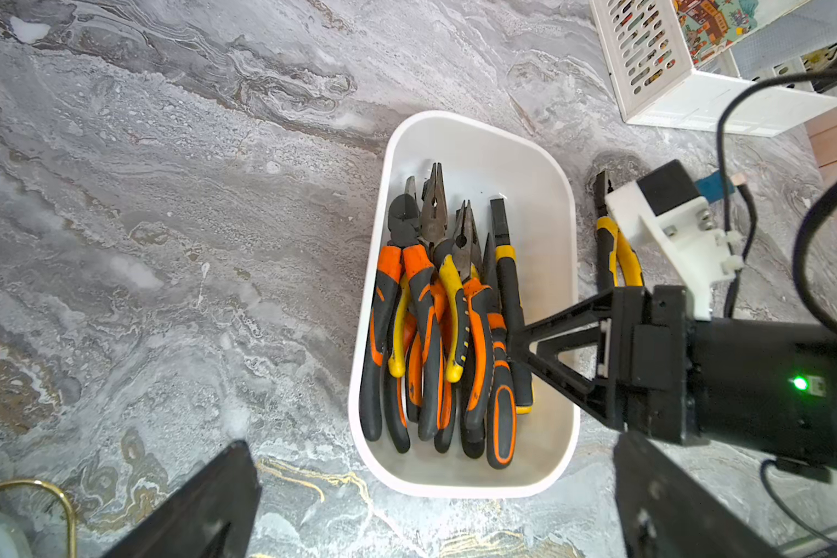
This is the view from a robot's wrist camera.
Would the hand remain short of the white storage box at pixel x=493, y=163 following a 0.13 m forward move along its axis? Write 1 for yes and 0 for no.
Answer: 1
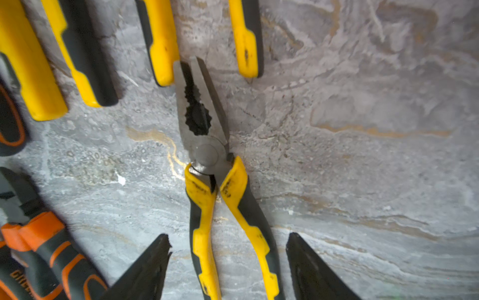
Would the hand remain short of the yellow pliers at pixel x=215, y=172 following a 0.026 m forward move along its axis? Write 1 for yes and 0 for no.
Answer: 0
